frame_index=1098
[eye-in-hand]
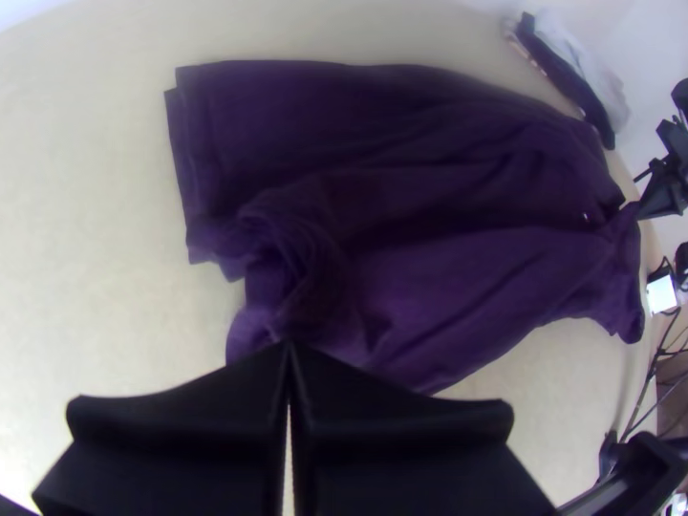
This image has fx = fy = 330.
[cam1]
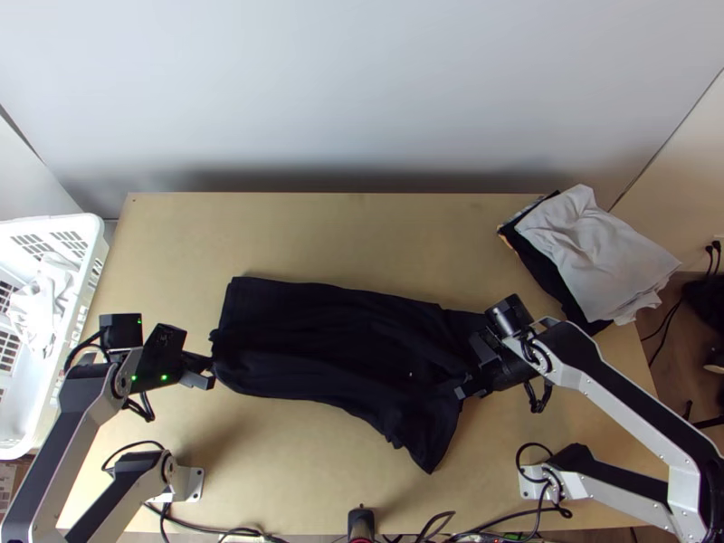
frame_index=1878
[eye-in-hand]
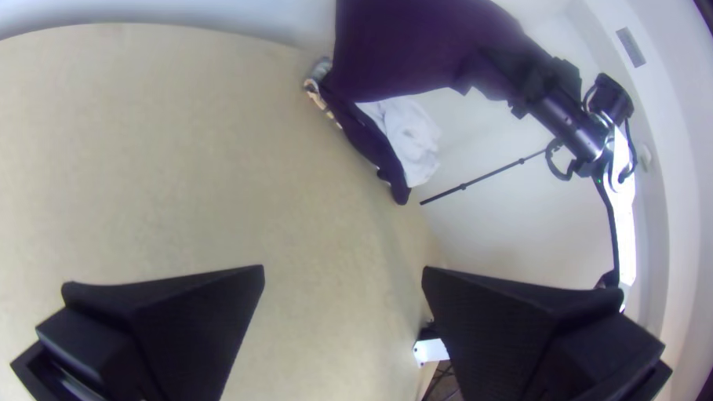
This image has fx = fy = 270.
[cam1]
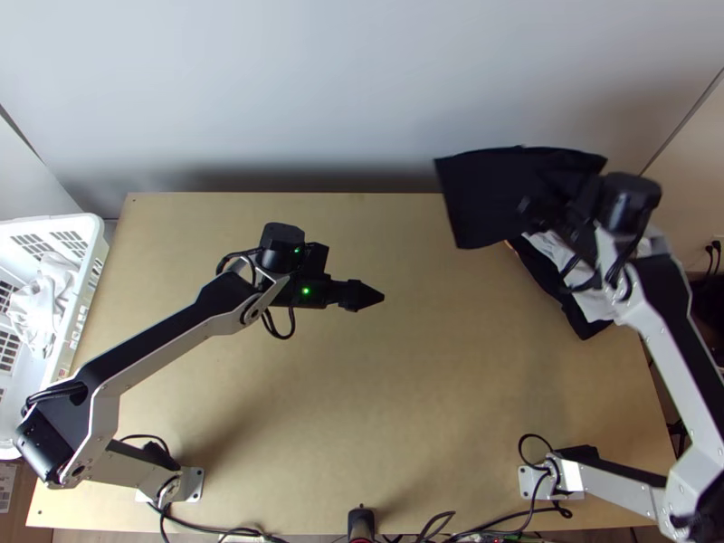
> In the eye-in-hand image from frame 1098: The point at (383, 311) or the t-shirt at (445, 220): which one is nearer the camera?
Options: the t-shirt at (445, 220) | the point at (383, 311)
the point at (383, 311)
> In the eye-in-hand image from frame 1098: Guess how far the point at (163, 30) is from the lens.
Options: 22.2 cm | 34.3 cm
22.2 cm
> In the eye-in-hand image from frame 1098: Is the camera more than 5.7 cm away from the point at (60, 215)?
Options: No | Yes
Yes
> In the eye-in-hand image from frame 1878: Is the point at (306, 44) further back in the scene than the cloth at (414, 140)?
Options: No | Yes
Yes
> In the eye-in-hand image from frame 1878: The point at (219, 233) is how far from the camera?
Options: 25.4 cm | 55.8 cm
25.4 cm
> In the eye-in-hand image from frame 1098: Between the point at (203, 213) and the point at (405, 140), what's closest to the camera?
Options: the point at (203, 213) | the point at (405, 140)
the point at (203, 213)
